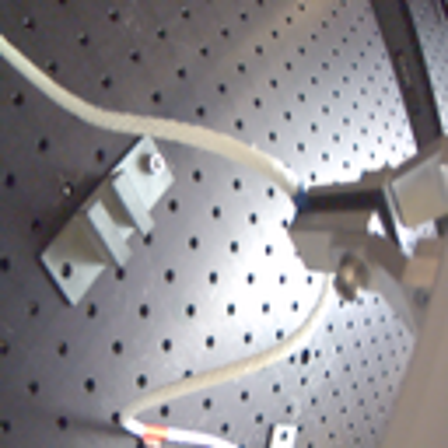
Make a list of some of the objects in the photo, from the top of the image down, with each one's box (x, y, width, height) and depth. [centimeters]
- black metal bar: [371, 0, 73, 150], 45.6 cm
- gray metal bracket: [42, 136, 133, 168], 18.9 cm

